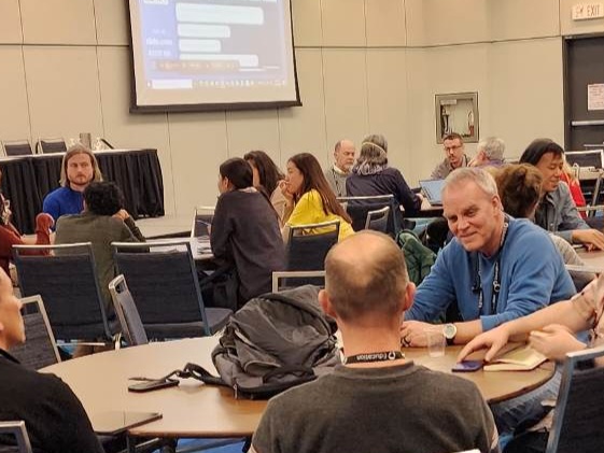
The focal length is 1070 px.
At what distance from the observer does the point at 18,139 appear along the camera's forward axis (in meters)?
11.8

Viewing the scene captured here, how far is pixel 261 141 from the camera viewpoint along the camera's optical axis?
562 inches

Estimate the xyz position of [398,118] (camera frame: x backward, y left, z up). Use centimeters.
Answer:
(-1620, -147, 162)

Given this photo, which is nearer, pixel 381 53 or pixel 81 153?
pixel 81 153

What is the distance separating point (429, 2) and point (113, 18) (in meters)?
5.60

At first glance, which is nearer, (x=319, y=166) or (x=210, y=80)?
(x=319, y=166)

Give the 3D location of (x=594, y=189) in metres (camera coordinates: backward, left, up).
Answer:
(-9.72, -2.69, 0.34)

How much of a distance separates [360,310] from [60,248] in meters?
3.65

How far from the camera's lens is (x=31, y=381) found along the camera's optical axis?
233cm

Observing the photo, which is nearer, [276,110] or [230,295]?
[230,295]

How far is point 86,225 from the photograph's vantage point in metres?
5.98

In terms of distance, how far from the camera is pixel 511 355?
306cm

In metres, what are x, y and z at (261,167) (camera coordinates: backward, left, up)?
(-7.01, 0.26, 0.38)

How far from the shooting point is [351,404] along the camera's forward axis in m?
2.01

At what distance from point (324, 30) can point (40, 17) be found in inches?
175

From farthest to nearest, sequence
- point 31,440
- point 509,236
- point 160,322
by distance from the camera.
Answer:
point 160,322 → point 509,236 → point 31,440

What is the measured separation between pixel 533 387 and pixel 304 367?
596 mm

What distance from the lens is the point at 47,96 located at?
39.7 feet

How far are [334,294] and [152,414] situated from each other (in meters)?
0.80

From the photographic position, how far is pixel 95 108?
12.5 m

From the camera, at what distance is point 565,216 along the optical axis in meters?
5.71

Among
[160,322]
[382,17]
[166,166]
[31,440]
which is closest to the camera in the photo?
[31,440]

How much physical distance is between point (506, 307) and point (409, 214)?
5.10 m
